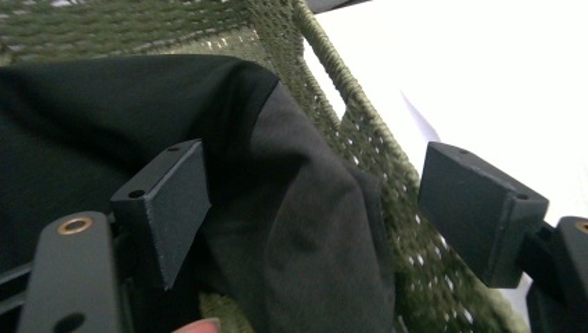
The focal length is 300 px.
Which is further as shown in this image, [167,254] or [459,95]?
[459,95]

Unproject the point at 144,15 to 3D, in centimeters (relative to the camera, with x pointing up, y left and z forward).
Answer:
(15.1, 14.9, 29.9)

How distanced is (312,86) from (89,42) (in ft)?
0.78

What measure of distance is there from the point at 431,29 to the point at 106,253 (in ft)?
1.34

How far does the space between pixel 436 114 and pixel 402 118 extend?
0.111ft

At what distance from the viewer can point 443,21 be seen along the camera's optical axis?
1.212ft

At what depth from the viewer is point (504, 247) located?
7.4 cm

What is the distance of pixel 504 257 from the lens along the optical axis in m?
0.07

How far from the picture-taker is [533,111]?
30.8 centimetres

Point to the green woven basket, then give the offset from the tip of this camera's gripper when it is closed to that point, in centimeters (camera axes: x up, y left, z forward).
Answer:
(387, 172), offset (-0.1, -4.1, 5.2)

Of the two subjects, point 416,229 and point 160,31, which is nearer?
point 416,229

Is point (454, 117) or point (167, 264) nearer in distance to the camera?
point (167, 264)

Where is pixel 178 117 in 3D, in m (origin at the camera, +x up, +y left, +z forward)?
(0.023, 0.054, 0.139)

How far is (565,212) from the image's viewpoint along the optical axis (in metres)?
0.26

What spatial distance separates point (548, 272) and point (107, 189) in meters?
0.16

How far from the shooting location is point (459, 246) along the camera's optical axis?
0.09m

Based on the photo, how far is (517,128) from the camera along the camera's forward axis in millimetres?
296

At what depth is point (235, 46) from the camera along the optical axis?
0.33 metres
